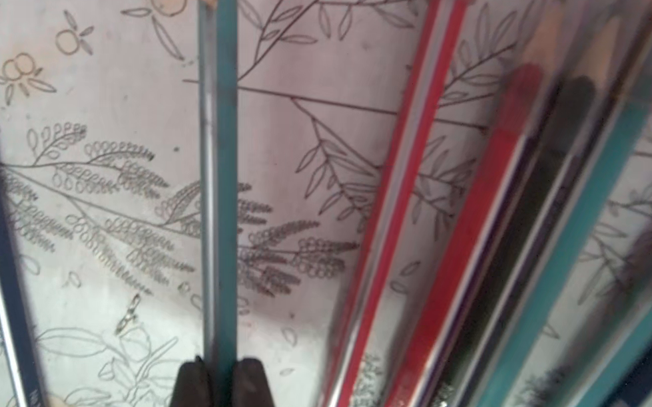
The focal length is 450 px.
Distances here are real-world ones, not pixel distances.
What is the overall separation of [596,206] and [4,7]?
142mm

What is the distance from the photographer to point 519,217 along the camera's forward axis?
11.4 cm

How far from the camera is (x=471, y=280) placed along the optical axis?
11.6cm

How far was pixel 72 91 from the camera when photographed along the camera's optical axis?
9.9 centimetres

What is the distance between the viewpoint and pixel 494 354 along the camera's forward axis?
12.3 cm

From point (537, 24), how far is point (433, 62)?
23 millimetres

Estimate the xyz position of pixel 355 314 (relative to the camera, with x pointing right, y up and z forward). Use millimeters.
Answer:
(6, -24, 118)

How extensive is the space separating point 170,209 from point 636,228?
10.9 centimetres

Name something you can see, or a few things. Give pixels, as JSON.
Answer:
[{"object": "bare-tipped teal pencil", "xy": [217, 159]}]

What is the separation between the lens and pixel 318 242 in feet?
0.383

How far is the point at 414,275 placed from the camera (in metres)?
0.122

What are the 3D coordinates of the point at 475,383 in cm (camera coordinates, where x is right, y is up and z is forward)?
(3.3, -3.9, 12.5)

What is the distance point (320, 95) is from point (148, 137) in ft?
0.141

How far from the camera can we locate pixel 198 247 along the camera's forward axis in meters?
0.114

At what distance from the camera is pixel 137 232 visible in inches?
4.38
